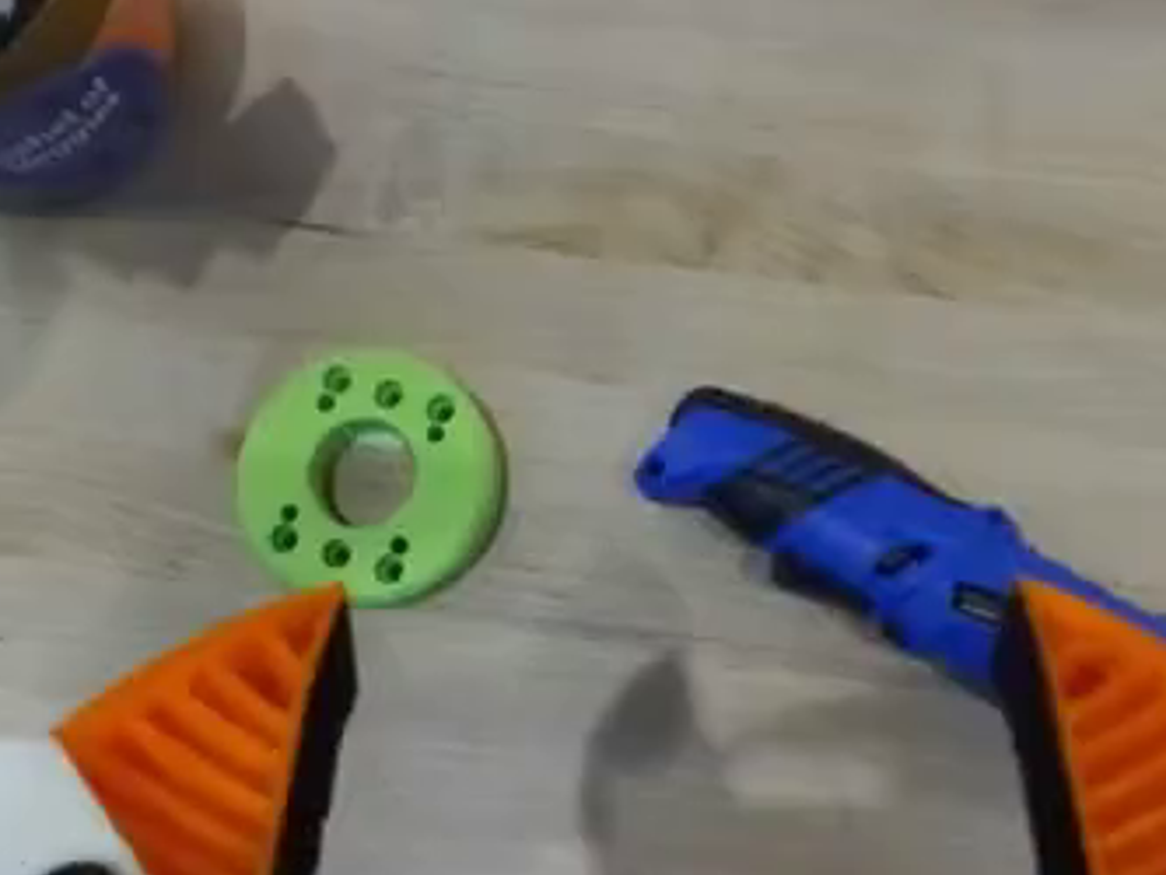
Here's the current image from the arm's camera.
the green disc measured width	9 cm.
